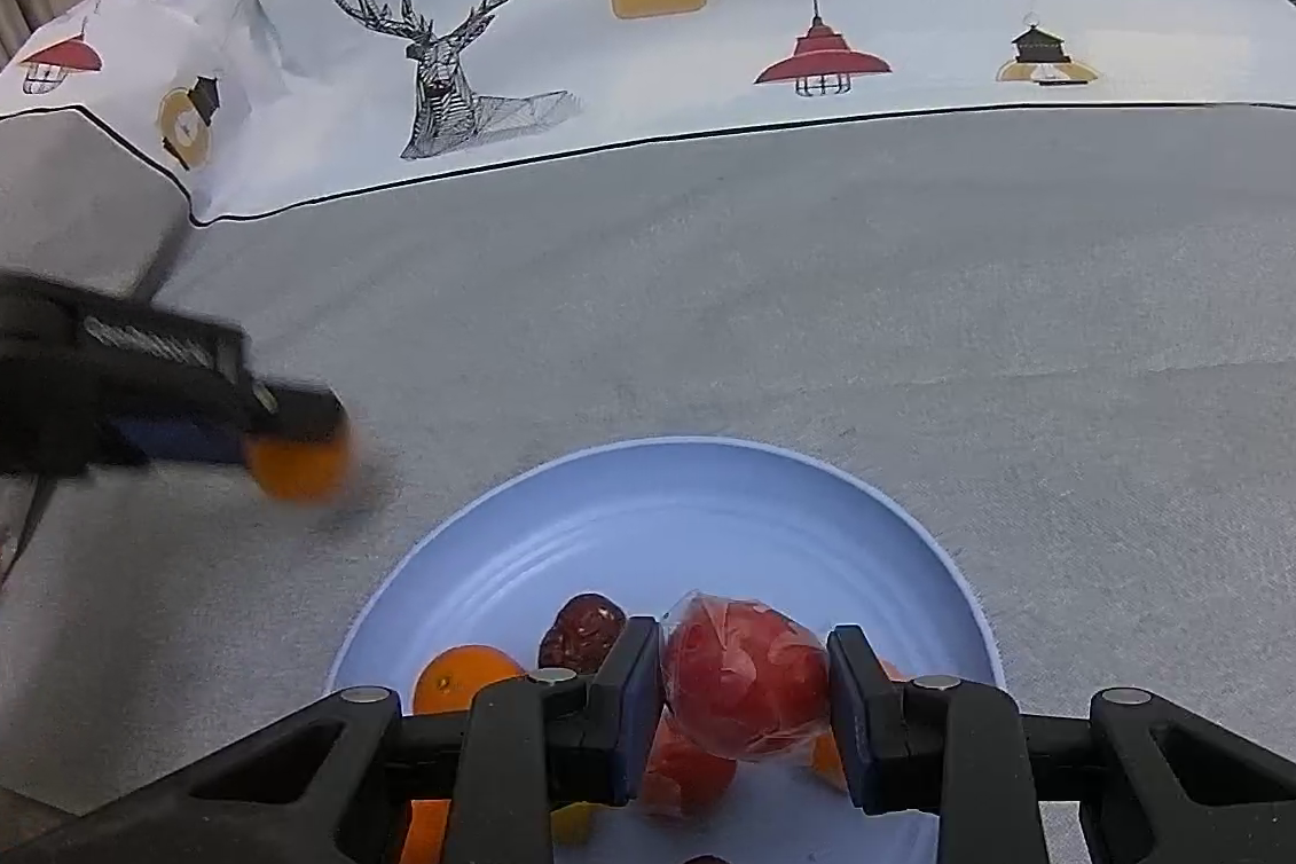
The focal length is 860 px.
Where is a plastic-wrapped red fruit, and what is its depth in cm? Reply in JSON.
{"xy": [744, 674], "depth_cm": 13.1}
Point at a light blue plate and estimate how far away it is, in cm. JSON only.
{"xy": [642, 524], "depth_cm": 28.8}
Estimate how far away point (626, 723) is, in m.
0.101
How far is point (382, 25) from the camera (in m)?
0.539
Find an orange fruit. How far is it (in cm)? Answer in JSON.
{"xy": [439, 684], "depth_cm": 23.1}
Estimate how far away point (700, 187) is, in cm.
43.0
